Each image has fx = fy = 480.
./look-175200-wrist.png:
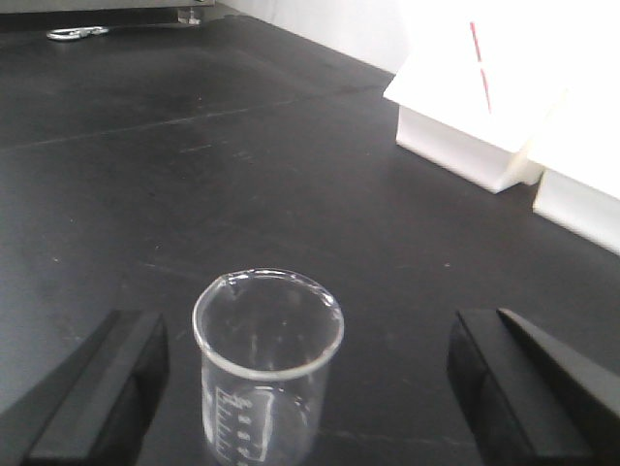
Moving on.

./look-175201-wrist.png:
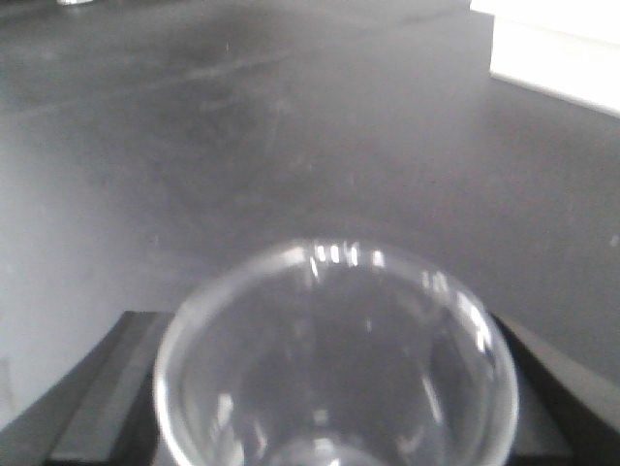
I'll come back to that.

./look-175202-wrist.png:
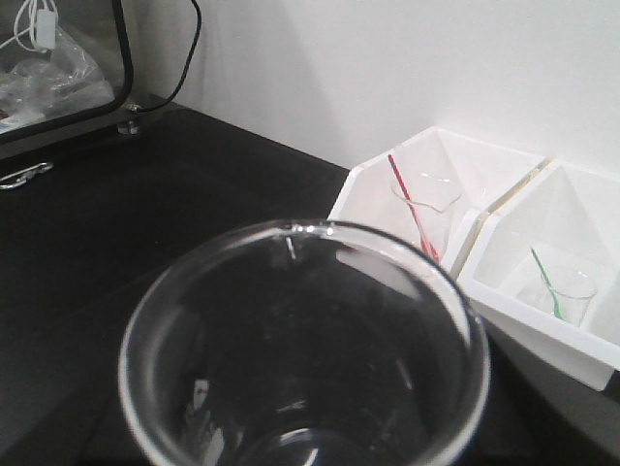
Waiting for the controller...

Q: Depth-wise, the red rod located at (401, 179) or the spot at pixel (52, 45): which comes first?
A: The red rod located at (401, 179) is closer.
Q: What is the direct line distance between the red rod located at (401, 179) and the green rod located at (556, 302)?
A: The distance is about 0.206 m.
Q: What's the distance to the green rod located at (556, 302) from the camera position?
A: The depth is 0.494 m.
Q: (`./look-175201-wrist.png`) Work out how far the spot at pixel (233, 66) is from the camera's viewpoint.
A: Around 0.412 m.
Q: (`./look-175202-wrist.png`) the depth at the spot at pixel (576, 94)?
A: 0.557 m.
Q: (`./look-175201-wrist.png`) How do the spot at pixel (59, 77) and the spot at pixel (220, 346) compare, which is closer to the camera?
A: The spot at pixel (220, 346) is closest.
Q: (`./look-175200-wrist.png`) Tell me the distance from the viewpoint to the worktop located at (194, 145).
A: Somewhere near 0.474 m.
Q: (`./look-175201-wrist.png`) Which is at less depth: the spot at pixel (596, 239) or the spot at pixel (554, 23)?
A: The spot at pixel (596, 239) is closer.
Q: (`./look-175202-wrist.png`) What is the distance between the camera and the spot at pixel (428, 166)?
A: Its depth is about 0.639 m.
